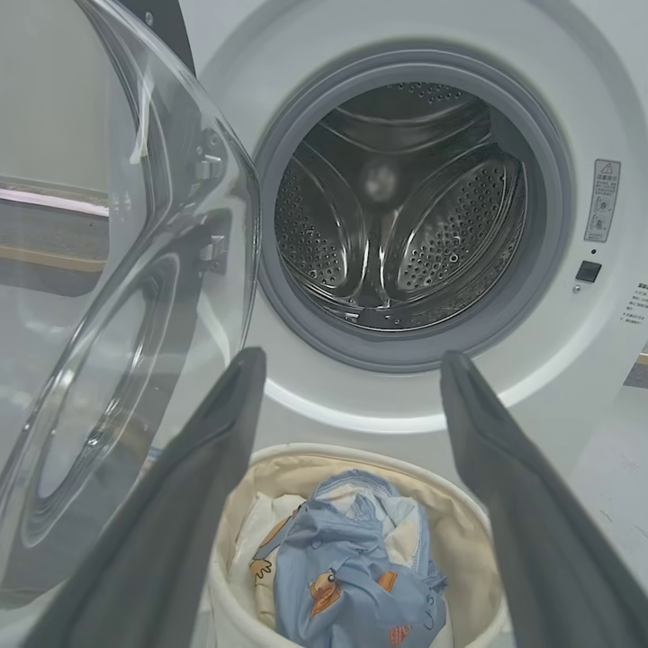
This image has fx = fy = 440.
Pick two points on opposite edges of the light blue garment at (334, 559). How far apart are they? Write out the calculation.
True span ≈ 14.9 cm
Edges: (278, 559), (429, 559)
Span in the image = 429 - 278 = 151 px
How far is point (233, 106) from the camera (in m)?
0.402
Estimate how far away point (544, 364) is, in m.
0.537
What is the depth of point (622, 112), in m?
0.409
